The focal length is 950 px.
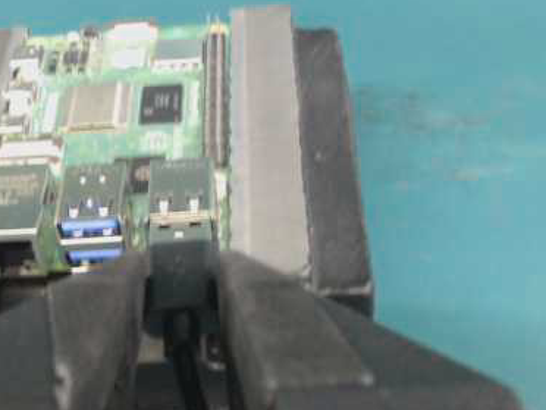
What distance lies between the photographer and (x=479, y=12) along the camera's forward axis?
1.214 feet

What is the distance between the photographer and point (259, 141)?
0.23 meters

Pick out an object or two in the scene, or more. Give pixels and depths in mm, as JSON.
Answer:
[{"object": "fixed PCB", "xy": [124, 127], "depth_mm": 235}, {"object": "USB", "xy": [178, 259], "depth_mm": 162}]

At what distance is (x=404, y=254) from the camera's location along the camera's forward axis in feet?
0.91

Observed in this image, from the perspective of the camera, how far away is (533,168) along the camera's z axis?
11.85 inches

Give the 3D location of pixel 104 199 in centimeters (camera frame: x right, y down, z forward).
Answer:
(-3.4, -0.1, 19.3)

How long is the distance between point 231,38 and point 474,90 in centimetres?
10.8

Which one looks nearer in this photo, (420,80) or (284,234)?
(284,234)

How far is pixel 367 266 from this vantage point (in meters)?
0.20

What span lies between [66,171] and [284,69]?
0.07 metres

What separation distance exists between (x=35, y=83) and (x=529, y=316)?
5.65 inches

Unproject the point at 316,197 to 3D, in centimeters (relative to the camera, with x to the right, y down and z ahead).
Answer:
(1.0, -0.2, 22.1)

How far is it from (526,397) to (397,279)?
0.05 meters

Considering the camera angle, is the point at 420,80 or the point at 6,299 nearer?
the point at 6,299

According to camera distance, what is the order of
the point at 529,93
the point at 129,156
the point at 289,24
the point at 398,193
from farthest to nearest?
the point at 529,93 → the point at 398,193 → the point at 289,24 → the point at 129,156

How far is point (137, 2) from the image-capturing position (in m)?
0.40

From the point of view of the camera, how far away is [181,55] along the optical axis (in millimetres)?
255

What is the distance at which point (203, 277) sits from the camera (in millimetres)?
161
